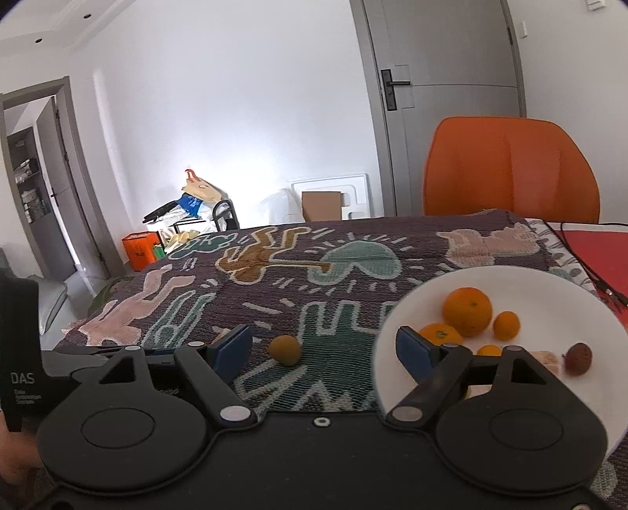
The point at (147, 254) has a depth from the camera of 2218 millimeters.
The point at (442, 194) has a depth from the camera of 606 millimeters.
The point at (442, 446) has a depth from the camera of 44 millimeters.
